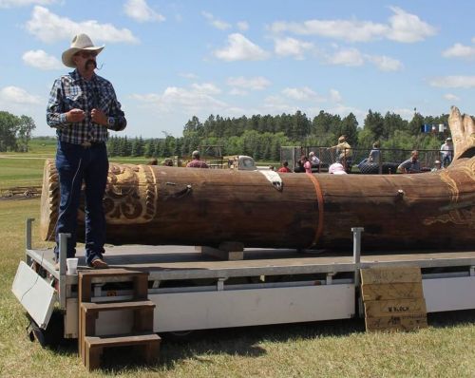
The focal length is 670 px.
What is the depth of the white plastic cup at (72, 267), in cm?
526.6
